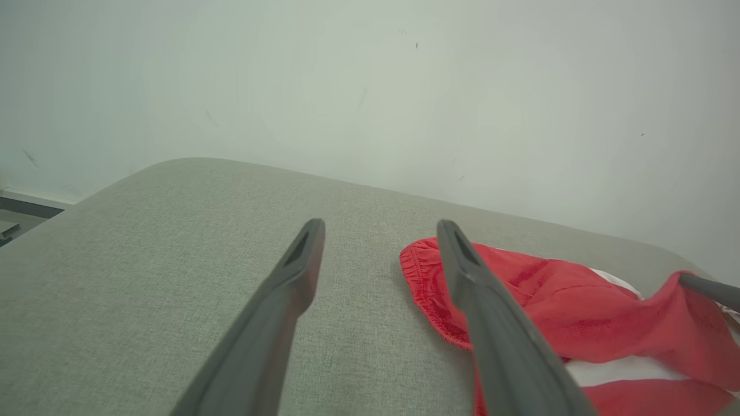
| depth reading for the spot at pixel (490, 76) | 56.8 centimeters |
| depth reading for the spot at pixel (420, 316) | 24.9 centimeters |
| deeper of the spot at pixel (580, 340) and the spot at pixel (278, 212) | the spot at pixel (278, 212) |
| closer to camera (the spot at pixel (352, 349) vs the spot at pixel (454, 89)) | the spot at pixel (352, 349) |
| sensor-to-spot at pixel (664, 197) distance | 69.2 centimeters |
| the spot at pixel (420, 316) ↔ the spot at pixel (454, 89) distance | 50.5 centimeters |
